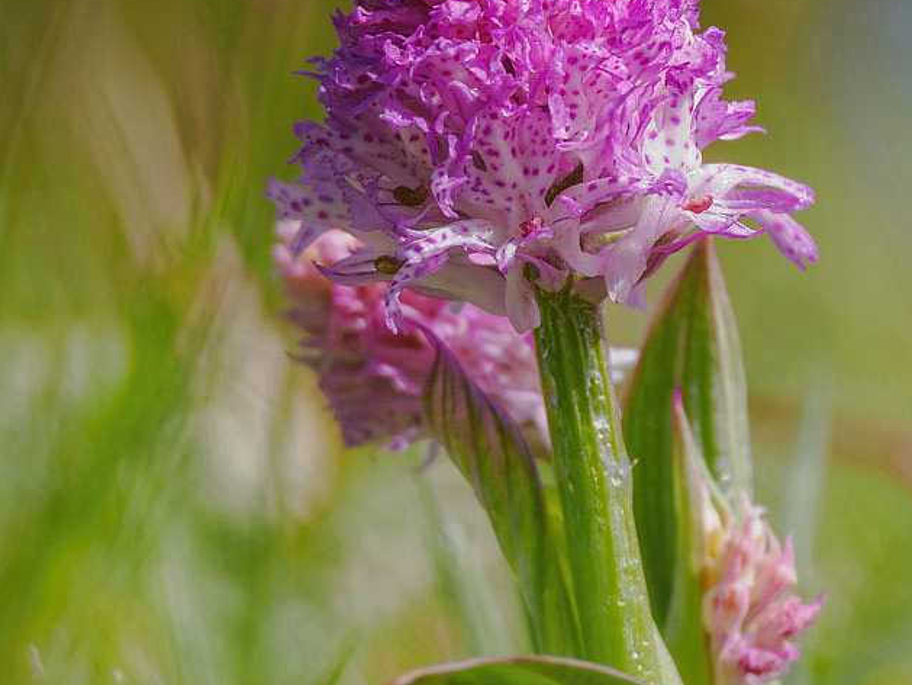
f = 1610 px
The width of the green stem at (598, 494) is 6 mm.
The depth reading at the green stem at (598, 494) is 145 mm.
